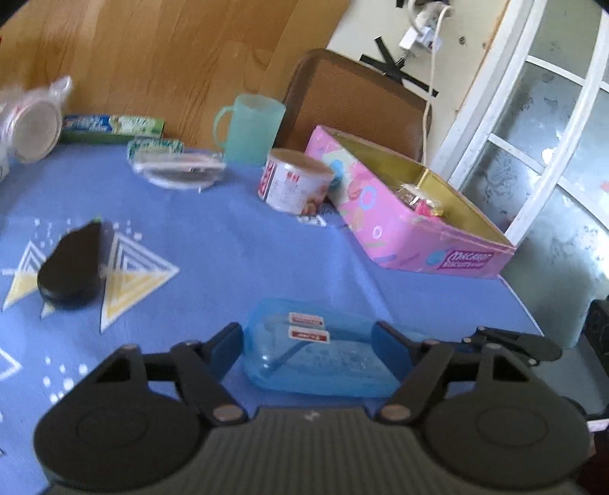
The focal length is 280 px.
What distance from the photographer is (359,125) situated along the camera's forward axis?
0.523 m

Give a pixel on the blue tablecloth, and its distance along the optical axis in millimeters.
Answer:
[236,259], 233 millimeters

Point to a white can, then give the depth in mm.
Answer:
[293, 183], 307 mm

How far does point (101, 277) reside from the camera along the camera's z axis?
158mm

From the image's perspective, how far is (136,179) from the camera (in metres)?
0.269

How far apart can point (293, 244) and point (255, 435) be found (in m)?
0.234

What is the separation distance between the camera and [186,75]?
0.366m

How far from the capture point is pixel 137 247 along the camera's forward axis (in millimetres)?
195

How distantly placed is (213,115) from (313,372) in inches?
18.46

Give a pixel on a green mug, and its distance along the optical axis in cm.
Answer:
(251, 130), 38.7 cm

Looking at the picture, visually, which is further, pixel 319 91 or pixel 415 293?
pixel 319 91

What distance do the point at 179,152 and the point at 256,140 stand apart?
0.128 metres

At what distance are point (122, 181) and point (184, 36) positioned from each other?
0.920 feet

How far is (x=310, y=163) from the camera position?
13.34 inches

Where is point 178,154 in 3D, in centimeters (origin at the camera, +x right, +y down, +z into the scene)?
(-16.7, -13.5, 30.9)

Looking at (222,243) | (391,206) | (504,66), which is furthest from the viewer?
(504,66)

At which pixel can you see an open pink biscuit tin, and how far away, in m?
[411,236], 0.286 m

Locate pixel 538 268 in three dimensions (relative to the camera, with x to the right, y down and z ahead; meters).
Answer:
(0.492, 0.013, 0.475)

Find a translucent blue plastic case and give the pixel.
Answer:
(316, 354)

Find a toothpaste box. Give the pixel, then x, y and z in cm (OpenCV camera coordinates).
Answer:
(114, 126), at (-29.9, -20.6, 31.6)

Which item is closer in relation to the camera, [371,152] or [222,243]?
[222,243]

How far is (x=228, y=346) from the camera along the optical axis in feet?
0.378

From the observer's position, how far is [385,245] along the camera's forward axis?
0.982 feet
